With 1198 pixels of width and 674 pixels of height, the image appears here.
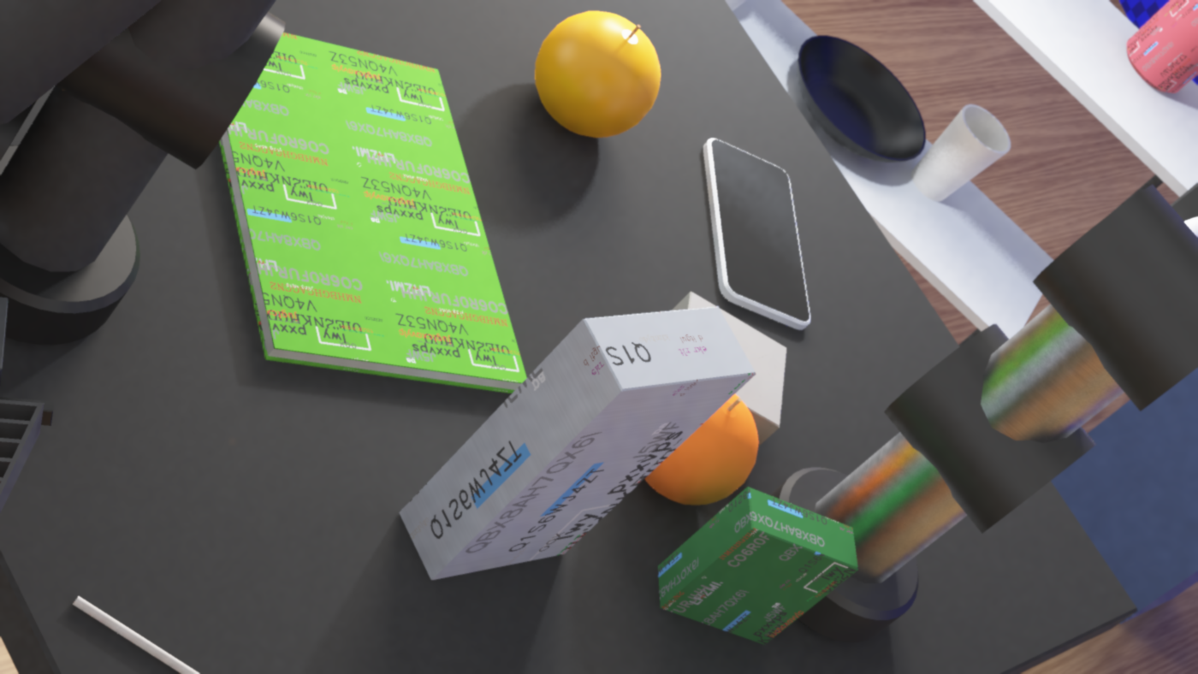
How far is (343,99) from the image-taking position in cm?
126.1

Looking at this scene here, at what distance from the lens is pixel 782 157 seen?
1518mm

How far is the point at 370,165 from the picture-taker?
1.24 m

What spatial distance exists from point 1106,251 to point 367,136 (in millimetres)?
443

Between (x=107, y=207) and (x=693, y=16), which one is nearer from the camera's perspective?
(x=107, y=207)

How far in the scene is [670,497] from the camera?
121.1 cm

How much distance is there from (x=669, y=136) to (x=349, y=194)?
0.31 m

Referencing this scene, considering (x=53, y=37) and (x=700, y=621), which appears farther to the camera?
(x=700, y=621)

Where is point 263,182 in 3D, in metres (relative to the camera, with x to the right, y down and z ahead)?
(-0.186, -0.086, 1.180)

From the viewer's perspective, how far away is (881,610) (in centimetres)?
122.7

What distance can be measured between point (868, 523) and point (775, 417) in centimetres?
10.6

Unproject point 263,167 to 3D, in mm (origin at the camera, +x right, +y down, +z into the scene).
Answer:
(-187, -95, 1187)

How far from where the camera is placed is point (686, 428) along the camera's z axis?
107.1cm

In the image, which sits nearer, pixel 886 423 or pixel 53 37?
pixel 53 37

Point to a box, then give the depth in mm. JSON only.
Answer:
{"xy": [756, 566], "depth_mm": 1148}

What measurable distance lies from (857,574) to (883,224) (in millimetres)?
1022

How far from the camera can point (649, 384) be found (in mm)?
996

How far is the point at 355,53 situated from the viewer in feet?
4.24
